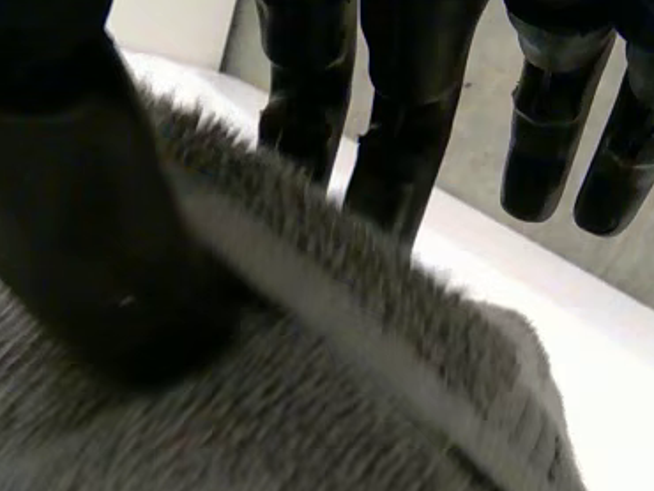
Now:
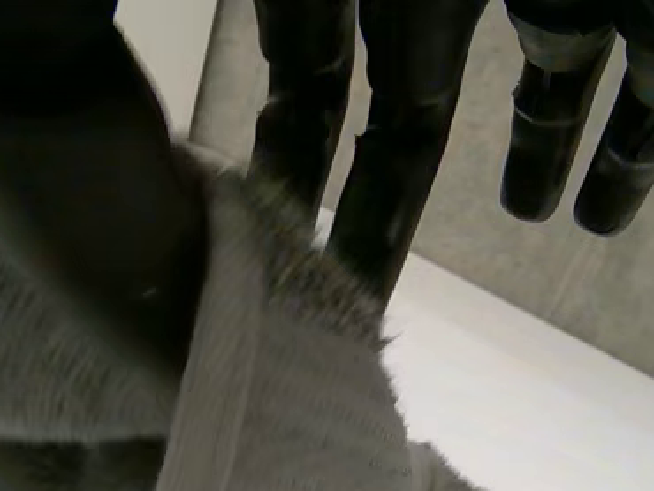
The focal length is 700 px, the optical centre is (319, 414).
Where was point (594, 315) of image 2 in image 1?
[653, 272]
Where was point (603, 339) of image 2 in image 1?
out of view
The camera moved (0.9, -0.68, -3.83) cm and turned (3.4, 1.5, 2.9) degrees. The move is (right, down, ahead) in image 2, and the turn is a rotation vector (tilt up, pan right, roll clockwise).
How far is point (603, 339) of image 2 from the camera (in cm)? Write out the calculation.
In image 1: out of view, so can't triangulate
Depth by eye ≈ 64.5 cm
